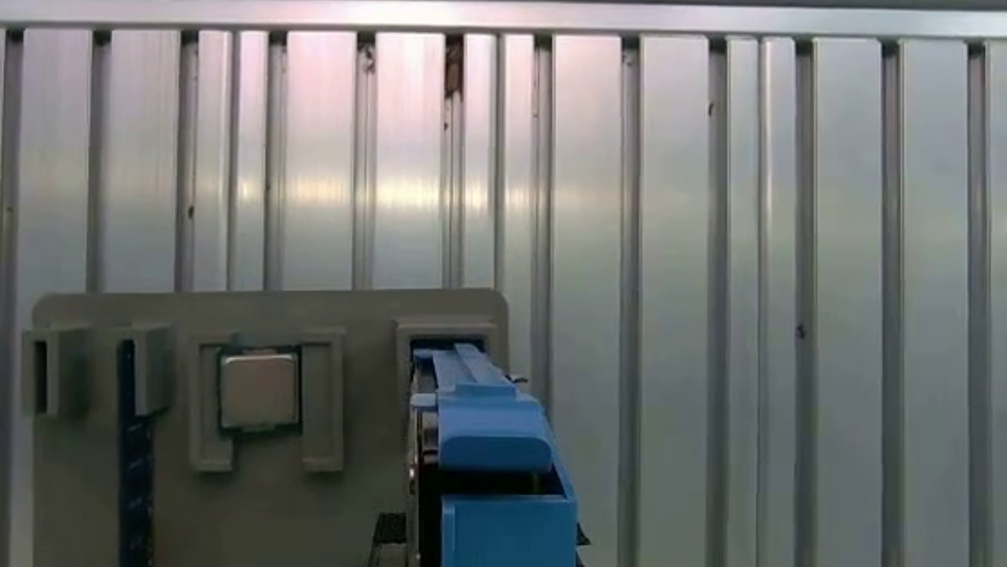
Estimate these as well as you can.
open gripper how much for the small processor chip? Round it.
approximately 3 cm
how far away is the stand from the camera in this shot
Round it.
approximately 31 cm
